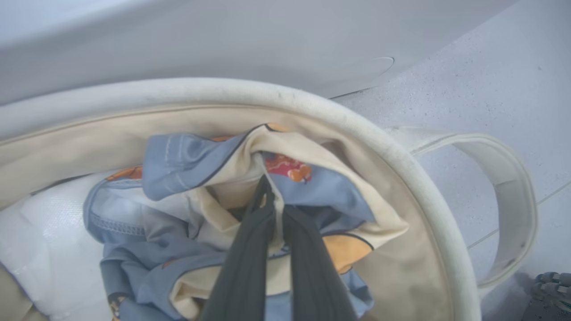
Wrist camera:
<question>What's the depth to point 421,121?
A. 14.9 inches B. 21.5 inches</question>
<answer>A</answer>
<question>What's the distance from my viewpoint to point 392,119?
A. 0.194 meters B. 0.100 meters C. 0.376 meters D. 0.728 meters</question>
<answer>C</answer>
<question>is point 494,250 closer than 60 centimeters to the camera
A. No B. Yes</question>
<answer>B</answer>
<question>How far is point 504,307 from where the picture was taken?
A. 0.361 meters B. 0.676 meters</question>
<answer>A</answer>
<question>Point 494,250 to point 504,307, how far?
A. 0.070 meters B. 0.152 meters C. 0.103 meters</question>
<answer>C</answer>
